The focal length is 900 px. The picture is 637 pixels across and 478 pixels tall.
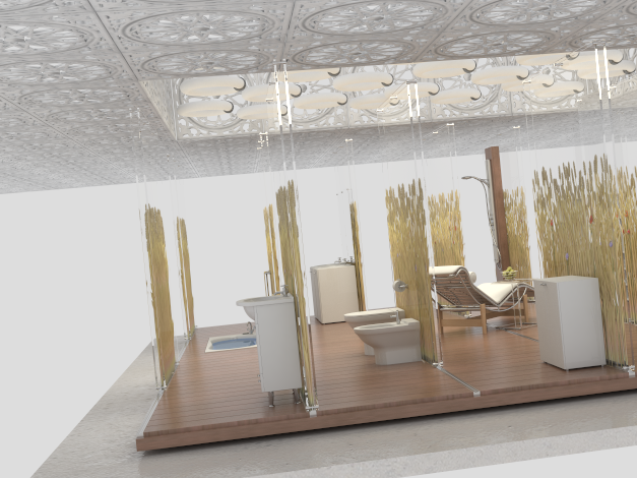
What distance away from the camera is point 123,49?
6756 mm

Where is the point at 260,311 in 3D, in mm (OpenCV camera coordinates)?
(-445, 561, 6998)

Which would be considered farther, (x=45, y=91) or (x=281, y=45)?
(x=45, y=91)

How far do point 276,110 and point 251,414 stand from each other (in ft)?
7.53

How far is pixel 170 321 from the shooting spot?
9517mm

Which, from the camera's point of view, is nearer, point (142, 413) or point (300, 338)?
point (300, 338)

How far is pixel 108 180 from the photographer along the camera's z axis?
18.7 m

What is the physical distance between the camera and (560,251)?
26.6 feet

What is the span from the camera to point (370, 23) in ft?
21.8

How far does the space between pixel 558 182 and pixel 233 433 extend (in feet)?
12.0

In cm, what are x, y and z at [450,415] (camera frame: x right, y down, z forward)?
(100, 134, 680)

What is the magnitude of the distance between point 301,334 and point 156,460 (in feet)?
4.39

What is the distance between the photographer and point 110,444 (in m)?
7.06

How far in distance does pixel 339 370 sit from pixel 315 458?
2.58 meters

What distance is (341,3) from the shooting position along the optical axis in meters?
5.92

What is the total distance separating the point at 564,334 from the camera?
23.7ft

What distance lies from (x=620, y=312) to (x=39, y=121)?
6.43 metres

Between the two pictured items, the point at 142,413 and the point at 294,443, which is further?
the point at 142,413

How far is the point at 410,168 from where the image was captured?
827 cm

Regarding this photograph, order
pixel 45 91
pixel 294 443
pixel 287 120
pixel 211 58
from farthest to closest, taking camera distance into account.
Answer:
pixel 45 91, pixel 211 58, pixel 287 120, pixel 294 443

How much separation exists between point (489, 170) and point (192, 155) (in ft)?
16.0

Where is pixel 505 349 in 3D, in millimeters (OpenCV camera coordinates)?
(1838, 1085, 8767)

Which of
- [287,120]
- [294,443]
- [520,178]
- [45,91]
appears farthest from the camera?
[520,178]
